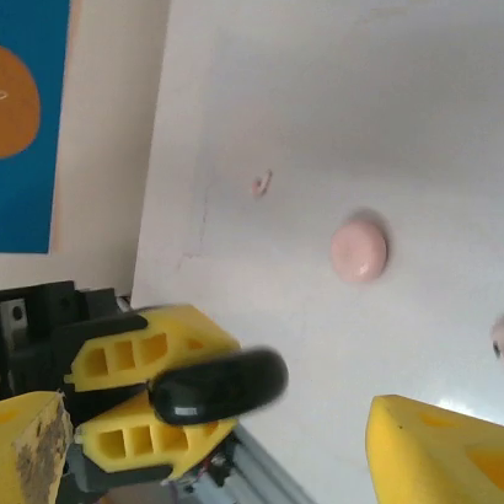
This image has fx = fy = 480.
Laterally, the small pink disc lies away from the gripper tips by 10.7 cm right.
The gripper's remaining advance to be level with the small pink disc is 25.4 cm.
